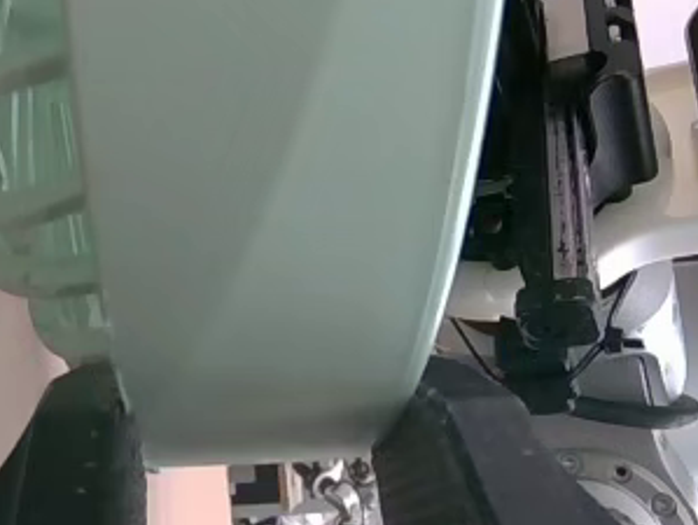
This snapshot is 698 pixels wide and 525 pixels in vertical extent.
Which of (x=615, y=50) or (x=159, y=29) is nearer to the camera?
(x=159, y=29)

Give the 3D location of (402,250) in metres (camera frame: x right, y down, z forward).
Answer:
(0.004, -0.001, 0.068)

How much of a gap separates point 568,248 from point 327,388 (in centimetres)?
9.9

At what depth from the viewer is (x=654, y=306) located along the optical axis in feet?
0.706

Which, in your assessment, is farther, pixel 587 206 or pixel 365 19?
pixel 587 206

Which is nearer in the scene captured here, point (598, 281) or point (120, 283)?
point (120, 283)

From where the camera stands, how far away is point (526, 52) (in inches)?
6.66

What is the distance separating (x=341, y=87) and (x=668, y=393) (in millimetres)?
199

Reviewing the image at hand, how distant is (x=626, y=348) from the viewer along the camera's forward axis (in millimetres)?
222

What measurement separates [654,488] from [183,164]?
0.683ft

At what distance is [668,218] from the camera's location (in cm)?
17.7

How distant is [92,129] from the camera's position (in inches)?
2.38

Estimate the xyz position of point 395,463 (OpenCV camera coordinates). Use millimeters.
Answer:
(4, 17, 80)

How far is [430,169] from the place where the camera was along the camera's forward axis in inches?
2.57

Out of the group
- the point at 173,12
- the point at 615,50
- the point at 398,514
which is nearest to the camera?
the point at 173,12

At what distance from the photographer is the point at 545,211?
170 millimetres

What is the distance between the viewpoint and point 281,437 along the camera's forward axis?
0.259 ft

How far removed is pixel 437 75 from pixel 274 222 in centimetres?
1.5

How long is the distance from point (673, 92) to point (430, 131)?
133 millimetres

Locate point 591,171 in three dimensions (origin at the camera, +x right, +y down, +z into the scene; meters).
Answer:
(0.043, -0.016, 0.177)

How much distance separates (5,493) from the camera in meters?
0.064

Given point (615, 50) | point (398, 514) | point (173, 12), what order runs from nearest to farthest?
point (173, 12) < point (398, 514) < point (615, 50)
